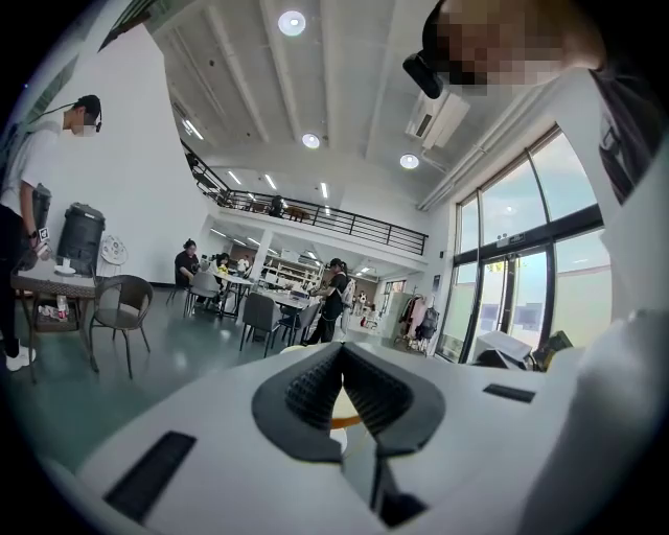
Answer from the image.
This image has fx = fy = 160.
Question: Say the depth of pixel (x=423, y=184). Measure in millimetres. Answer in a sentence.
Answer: The depth of pixel (x=423, y=184) is 4940 mm.

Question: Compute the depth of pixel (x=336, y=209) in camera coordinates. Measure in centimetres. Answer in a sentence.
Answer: Along the camera's viewing axis, pixel (x=336, y=209) is 502.5 cm out.

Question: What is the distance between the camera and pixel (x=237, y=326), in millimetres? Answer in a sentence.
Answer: The range from the camera to pixel (x=237, y=326) is 2351 mm.

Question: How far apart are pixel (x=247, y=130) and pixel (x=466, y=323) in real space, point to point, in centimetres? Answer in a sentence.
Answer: The direct distance between pixel (x=247, y=130) and pixel (x=466, y=323) works out to 883.4 cm.

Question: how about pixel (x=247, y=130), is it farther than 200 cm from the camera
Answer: Yes.

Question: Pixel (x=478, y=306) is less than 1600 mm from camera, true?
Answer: No.

